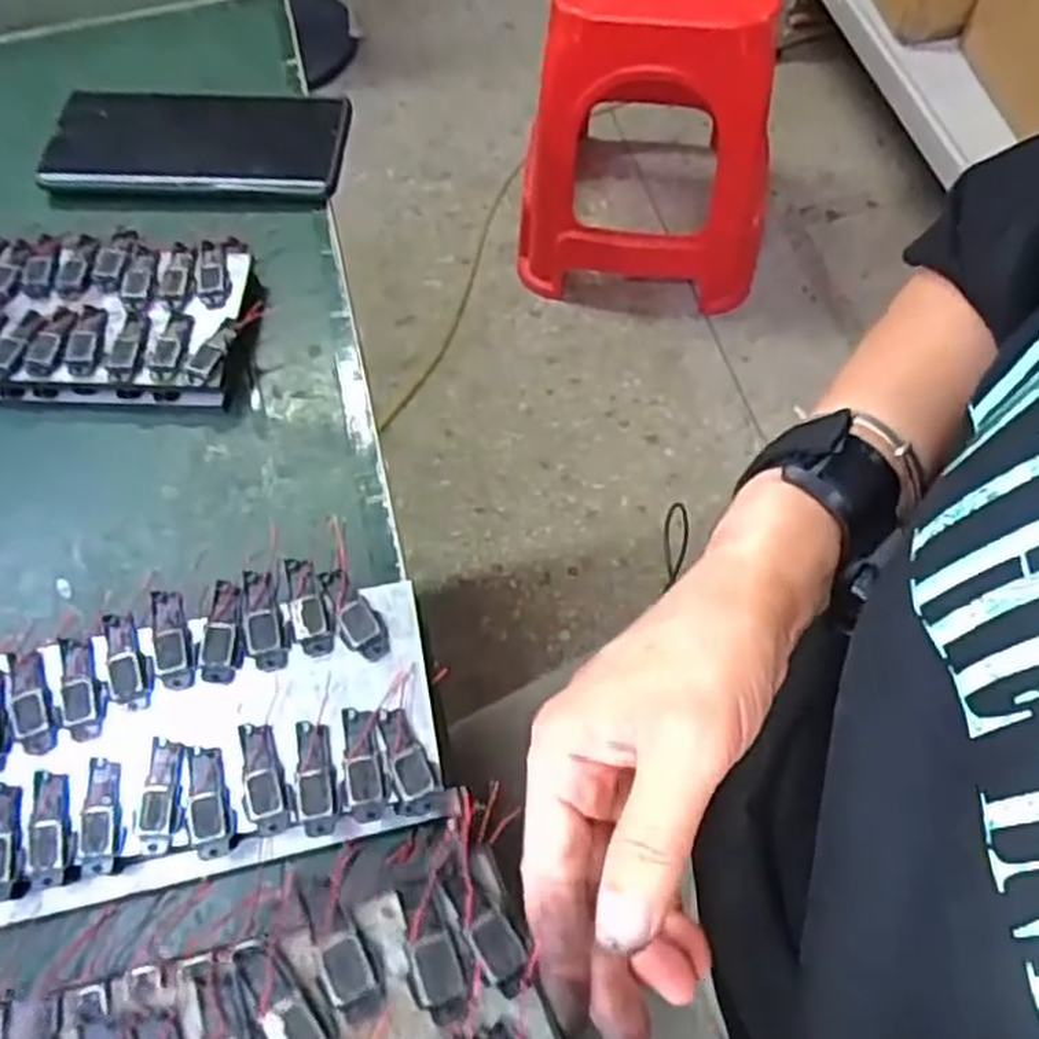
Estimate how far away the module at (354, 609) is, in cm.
33.6
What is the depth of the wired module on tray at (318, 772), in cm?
31.3
